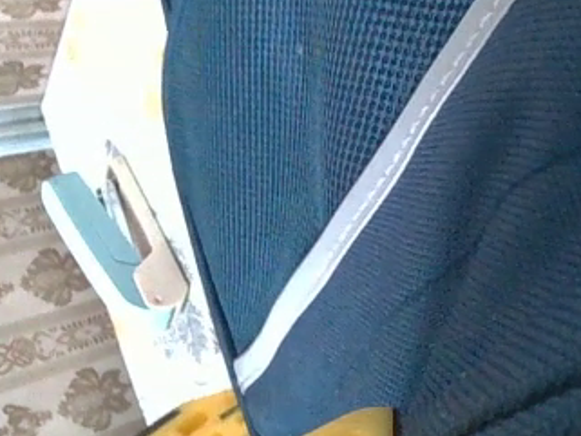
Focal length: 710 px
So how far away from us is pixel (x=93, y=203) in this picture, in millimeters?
About 594 mm.
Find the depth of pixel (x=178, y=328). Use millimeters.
Its depth is about 600 mm.
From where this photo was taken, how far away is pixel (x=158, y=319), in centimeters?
The depth is 63.8 cm.
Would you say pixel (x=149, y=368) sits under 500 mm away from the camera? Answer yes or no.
no
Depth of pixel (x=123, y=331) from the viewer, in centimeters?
Its depth is about 72.7 cm.
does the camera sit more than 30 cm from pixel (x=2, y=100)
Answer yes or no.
yes
